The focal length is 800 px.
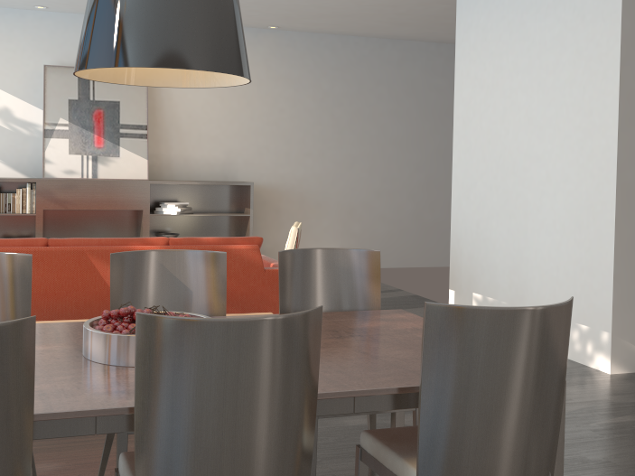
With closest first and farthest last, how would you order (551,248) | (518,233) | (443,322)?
(443,322)
(551,248)
(518,233)

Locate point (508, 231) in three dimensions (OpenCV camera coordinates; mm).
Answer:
(1555, -54, 6548)

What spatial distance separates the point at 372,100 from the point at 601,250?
5829mm

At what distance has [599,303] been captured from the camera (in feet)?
18.0

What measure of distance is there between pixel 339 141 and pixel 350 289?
727 centimetres

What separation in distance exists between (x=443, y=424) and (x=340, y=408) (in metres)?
0.28

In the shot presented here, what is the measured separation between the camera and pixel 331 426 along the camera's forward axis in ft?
13.7

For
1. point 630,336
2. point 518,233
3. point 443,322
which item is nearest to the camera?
point 443,322

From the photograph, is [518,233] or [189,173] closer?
[518,233]

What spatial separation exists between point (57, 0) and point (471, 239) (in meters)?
5.26

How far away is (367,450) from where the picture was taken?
2.59m

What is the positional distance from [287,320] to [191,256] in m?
1.55

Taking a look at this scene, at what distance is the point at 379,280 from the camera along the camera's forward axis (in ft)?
11.7

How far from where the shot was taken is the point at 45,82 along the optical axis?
30.5ft

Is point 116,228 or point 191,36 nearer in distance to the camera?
point 191,36

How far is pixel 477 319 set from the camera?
212 cm

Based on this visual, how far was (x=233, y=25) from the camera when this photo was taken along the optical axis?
8.07 feet

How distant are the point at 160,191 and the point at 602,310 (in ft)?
19.5

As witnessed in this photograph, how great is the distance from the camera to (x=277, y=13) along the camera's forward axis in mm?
9193

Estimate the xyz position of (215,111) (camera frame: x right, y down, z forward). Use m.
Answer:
(-1.30, -1.61, 10.14)

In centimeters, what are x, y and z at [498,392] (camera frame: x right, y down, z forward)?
(48, 41, 216)

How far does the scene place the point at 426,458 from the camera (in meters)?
2.24
